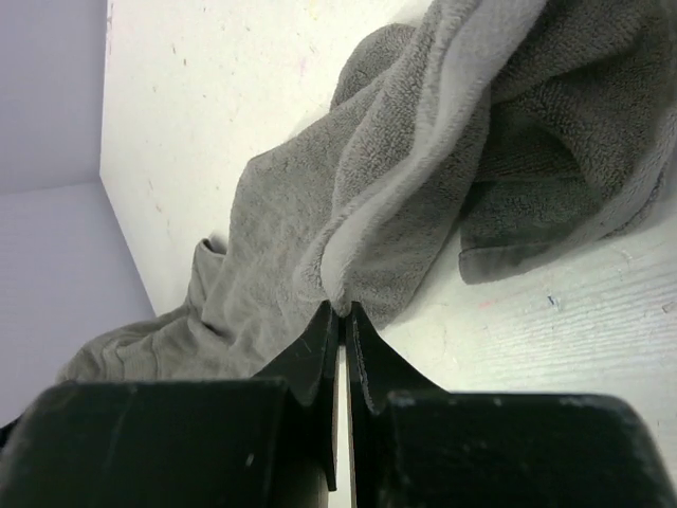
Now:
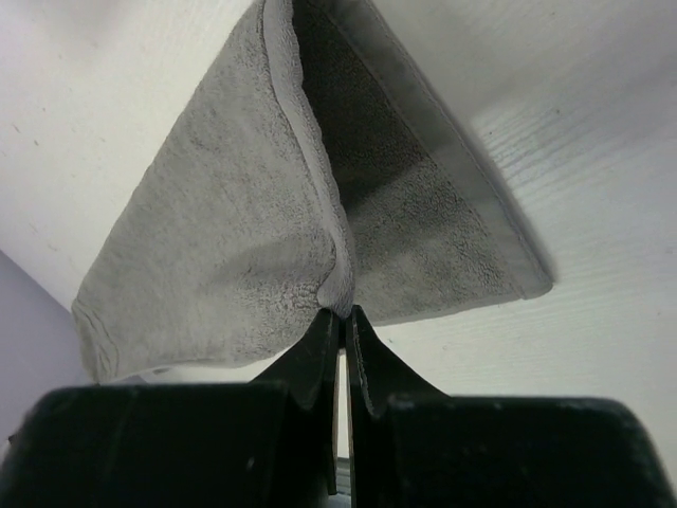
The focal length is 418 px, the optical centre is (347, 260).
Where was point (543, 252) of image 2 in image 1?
out of view
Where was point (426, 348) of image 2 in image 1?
[626, 313]
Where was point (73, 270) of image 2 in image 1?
[167, 237]
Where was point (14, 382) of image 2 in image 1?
[73, 349]
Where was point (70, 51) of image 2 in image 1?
out of view
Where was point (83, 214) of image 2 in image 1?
[198, 151]
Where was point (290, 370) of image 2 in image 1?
on the gripper
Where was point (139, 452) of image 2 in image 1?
on the gripper
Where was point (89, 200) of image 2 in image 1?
[209, 128]
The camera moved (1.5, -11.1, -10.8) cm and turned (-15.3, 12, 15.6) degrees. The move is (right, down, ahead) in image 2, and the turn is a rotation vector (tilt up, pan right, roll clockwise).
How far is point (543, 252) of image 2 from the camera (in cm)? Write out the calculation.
In image 1: out of view, so can't triangulate
Estimated depth ~ 19.2 cm
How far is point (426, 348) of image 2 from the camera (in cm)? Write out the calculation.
In image 1: (626, 313)
Lens distortion: small
With the camera's turn undone = (626, 313) rotated by (15.3, -12, -15.6) degrees = (508, 142)
Parallax in y = 142 - 348 = -206 px
Pixels from centre = 142 - 260 = -118 px
Depth = (focal length * move down - pixels from centre * move ahead) / parallax = (418 * (-11.1) - (-118) * (-10.8)) / (-206) = (-4639.8 - 1274.4) / (-206) = -5914.2 / (-206) = 28.7 cm
